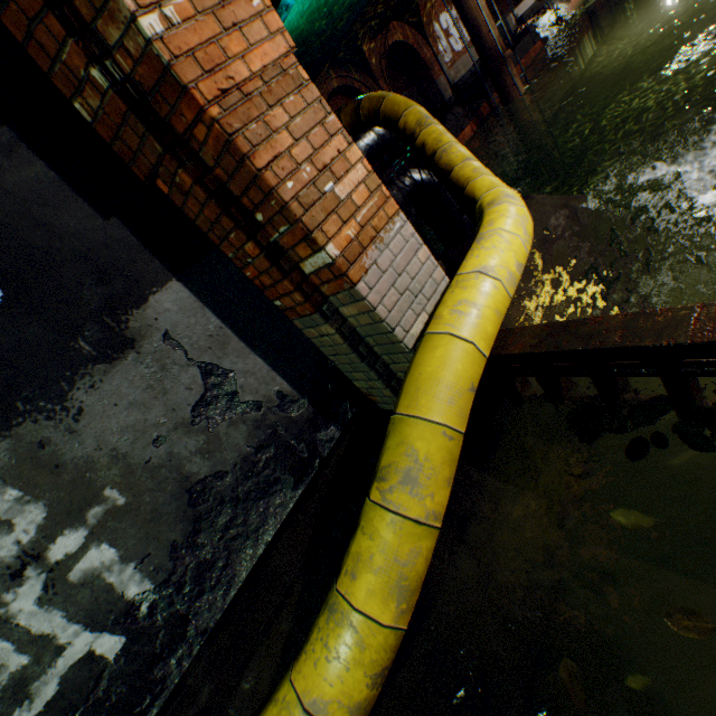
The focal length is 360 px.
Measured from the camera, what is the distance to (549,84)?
2109 centimetres

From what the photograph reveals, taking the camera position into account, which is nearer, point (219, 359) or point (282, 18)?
point (219, 359)

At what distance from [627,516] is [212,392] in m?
2.28

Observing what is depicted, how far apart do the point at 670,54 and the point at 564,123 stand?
5770mm

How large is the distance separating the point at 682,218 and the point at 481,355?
290cm

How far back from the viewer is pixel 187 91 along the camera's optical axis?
157cm

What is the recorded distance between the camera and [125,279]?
199 centimetres

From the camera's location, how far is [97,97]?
1.69 m

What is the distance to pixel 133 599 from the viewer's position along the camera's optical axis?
196 centimetres

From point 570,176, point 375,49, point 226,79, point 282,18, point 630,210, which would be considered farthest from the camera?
point 570,176

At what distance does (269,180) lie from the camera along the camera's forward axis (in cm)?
179

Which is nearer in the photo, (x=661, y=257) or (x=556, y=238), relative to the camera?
(x=661, y=257)

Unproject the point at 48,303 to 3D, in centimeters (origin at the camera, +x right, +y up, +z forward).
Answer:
(-155, 27, 179)

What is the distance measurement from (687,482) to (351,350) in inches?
74.8

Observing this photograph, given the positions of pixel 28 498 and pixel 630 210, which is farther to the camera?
pixel 630 210

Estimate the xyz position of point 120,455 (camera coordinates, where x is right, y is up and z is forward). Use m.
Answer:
(-1.30, -0.53, 1.95)

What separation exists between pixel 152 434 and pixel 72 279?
92 centimetres

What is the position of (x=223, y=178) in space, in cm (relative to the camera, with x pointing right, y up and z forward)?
(-73, 98, 195)

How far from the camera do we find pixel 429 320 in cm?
241

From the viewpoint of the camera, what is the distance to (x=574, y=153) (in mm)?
17422

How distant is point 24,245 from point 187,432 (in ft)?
4.03

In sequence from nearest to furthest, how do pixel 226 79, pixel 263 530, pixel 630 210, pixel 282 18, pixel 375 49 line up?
pixel 226 79, pixel 263 530, pixel 630 210, pixel 282 18, pixel 375 49

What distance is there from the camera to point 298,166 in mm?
1892
